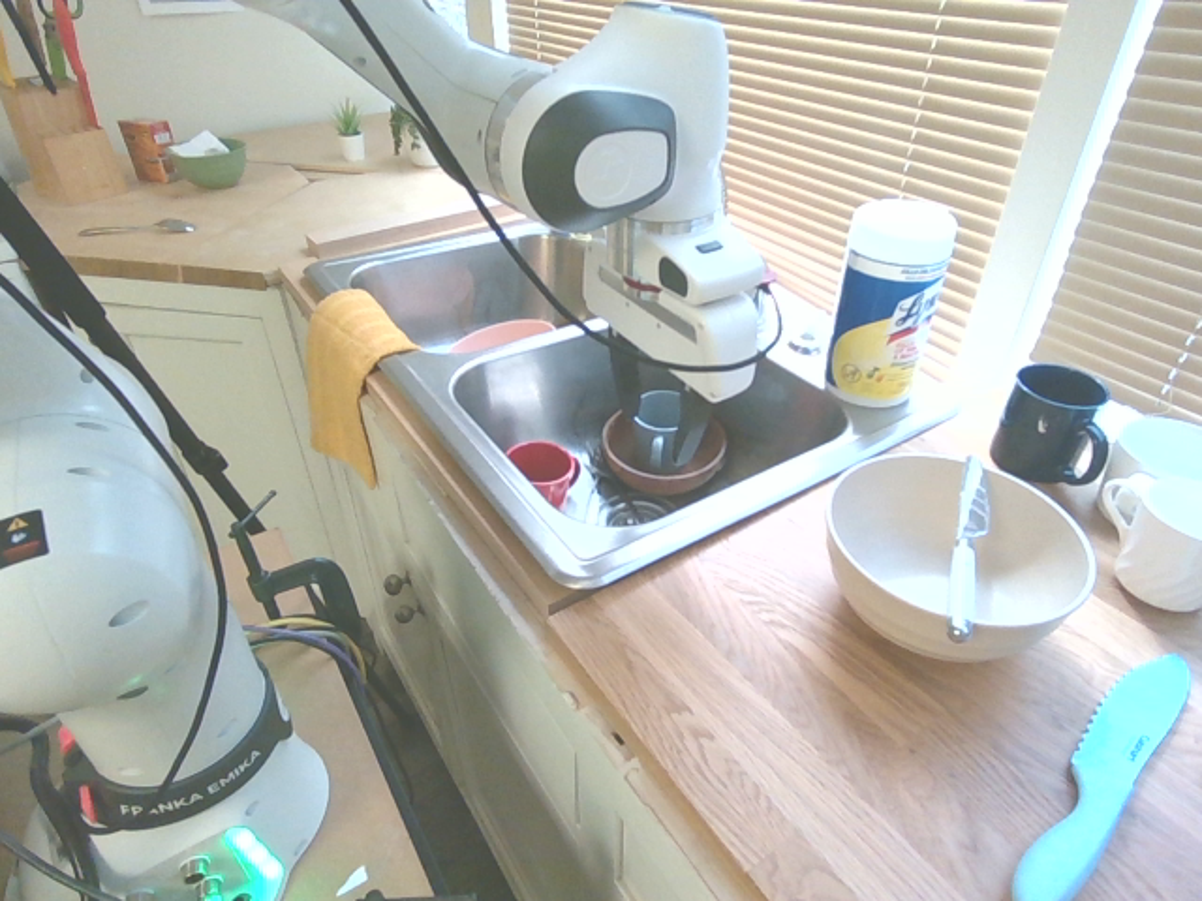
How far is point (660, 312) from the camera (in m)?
0.585
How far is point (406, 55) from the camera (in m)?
0.463
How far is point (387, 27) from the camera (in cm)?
44.5
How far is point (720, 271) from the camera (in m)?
0.512
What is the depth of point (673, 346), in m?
0.579
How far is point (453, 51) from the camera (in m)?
0.485
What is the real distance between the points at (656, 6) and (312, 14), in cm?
20.1
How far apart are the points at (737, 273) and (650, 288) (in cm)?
7.7
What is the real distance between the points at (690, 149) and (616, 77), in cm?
7.3
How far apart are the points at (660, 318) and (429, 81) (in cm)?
23.3
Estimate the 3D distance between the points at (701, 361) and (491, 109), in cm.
22.5
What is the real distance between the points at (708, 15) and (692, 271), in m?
0.156
